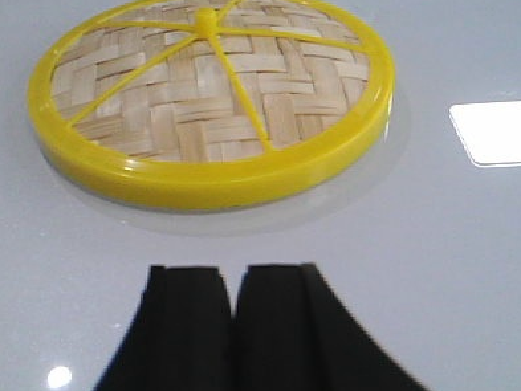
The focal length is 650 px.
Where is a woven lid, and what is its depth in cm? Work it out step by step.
Pixel: (211, 93)
Opposite edges: (28, 99), (393, 99)
Span in pixels = 393 - 28 = 365 px
True span ≈ 21.0 cm
Depth = focal length * true span / span in pixels = 650 * 21.0 / 365 = 37.4 cm
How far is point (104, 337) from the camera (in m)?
0.274
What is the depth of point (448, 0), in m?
0.496
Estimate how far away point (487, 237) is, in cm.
30.6
